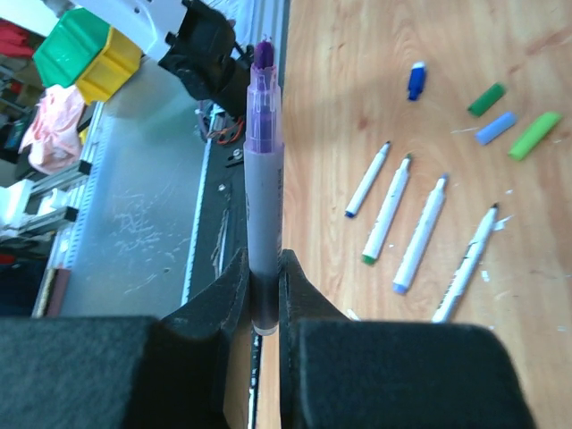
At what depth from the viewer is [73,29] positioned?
0.693 m

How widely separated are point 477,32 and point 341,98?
0.148 meters

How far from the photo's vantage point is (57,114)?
1059mm

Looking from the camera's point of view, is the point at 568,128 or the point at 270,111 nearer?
the point at 270,111

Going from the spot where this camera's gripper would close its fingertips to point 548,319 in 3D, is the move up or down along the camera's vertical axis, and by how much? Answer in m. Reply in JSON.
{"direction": "down", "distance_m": 0.054}

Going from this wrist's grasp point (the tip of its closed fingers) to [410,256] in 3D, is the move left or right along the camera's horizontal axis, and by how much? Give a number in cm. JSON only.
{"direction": "right", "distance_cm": 11.4}

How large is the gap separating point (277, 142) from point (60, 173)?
35.37 inches

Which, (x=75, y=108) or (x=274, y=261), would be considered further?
(x=75, y=108)

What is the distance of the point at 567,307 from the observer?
0.758 ft

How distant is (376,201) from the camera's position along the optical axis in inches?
13.37

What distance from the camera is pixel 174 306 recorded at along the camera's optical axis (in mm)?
454

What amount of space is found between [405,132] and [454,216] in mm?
102

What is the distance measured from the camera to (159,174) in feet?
1.931

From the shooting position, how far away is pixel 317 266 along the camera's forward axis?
0.354 m

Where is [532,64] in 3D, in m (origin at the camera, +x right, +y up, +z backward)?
(0.215, 0.127, -0.297)

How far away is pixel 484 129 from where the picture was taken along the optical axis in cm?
29.1

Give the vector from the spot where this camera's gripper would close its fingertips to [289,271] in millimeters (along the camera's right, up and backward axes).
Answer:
(8, 0, 35)

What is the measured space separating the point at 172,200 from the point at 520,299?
459 millimetres

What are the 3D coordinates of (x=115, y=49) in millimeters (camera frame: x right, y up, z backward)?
(-365, 354, -750)

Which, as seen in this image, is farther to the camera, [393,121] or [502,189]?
[393,121]

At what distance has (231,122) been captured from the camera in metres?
0.508

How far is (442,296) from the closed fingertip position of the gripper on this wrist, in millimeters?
191

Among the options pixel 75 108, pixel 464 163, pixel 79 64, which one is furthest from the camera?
pixel 75 108

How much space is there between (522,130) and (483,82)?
6.3cm

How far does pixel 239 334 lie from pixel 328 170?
1.086 ft

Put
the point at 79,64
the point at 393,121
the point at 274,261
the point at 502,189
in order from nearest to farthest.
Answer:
the point at 274,261, the point at 502,189, the point at 393,121, the point at 79,64

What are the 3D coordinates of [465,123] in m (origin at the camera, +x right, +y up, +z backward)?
(0.165, 0.081, -0.314)
